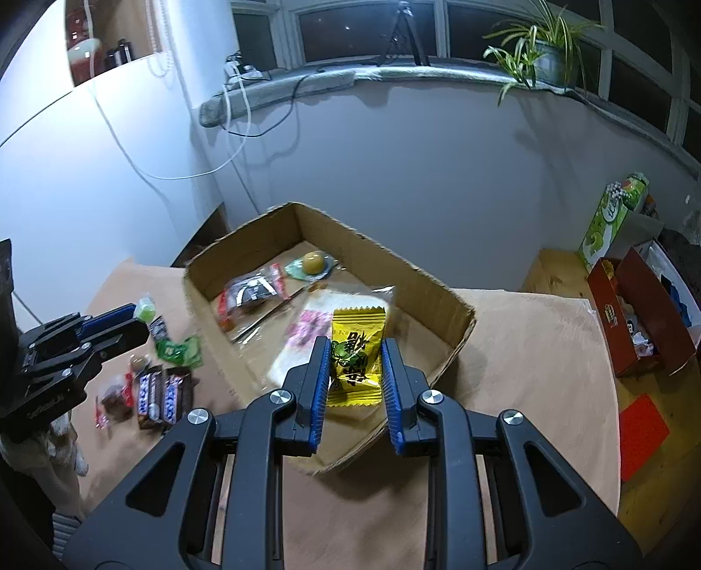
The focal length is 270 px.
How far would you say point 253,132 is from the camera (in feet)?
1.897

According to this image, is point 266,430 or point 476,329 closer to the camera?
point 266,430

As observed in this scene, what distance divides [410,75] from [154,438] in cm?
69.5

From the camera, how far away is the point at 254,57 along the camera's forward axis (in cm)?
85.6

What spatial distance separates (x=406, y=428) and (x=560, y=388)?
0.223 meters

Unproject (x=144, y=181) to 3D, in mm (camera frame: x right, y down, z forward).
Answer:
(-482, -221, 461)

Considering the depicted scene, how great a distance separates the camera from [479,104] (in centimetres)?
42.7

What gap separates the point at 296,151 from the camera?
0.606 metres

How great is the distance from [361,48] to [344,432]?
140.7 cm

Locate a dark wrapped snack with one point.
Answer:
[250, 294]

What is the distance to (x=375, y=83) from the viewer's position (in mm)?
450

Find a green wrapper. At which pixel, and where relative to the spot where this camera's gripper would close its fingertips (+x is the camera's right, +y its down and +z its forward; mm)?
(178,350), offset (-201, 47, 126)

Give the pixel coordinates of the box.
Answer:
[438, 307]

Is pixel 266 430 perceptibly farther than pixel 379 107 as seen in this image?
No

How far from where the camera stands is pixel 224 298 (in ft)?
0.908

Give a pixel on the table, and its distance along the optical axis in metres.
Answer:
(526,351), 0.219 metres

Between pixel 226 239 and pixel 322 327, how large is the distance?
0.541 ft

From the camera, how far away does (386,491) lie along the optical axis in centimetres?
15.9

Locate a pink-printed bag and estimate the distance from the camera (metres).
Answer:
(302, 338), 0.219 metres

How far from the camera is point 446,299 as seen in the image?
210 mm

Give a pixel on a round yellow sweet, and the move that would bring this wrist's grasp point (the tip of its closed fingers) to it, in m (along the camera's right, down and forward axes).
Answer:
(313, 262), offset (-0.044, -0.053, 0.172)

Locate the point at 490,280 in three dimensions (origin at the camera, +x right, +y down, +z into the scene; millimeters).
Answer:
(435, 12, 772)

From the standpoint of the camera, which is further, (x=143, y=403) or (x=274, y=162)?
(x=274, y=162)
